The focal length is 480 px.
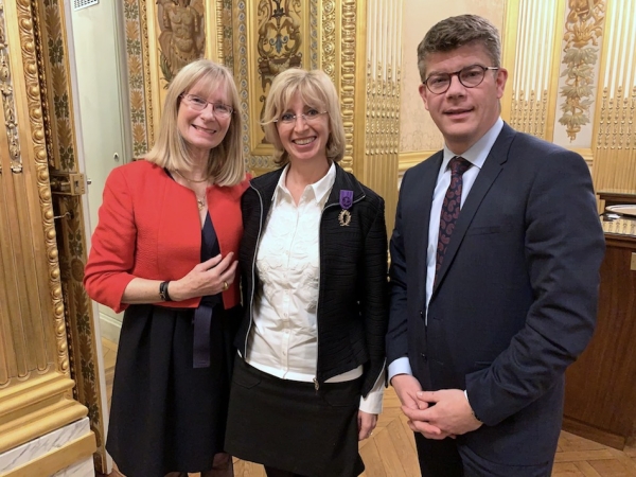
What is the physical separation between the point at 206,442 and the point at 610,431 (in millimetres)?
2262

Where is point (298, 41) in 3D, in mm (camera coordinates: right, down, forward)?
(-123, -1238, 3053)

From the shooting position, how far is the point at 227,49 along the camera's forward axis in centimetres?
341

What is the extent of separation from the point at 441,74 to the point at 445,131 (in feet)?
0.45

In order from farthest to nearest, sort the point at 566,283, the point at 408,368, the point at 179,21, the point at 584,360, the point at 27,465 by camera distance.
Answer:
the point at 179,21 → the point at 584,360 → the point at 27,465 → the point at 408,368 → the point at 566,283

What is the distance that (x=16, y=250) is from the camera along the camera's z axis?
1892mm

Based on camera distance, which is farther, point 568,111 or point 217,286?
point 568,111

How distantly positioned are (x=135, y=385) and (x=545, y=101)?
19.9ft

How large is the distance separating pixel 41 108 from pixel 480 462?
6.79 ft

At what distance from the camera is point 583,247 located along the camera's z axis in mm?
1042

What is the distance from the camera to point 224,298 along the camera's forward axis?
5.22ft

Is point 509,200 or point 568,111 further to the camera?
point 568,111

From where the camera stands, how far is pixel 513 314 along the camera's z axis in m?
1.16

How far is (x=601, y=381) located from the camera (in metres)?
2.64

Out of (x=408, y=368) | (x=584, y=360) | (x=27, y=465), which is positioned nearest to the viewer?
(x=408, y=368)

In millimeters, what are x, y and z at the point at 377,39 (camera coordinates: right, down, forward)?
(370, -1228, 2996)

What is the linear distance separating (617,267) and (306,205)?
6.25 feet

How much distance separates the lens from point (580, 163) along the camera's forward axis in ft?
3.49

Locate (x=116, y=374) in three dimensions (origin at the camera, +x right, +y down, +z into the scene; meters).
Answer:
(-0.66, 0.44, 1.58)

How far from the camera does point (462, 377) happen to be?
1.24 metres

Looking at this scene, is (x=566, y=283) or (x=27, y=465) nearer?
(x=566, y=283)

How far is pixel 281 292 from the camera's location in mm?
1470

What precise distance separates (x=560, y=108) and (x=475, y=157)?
571 cm
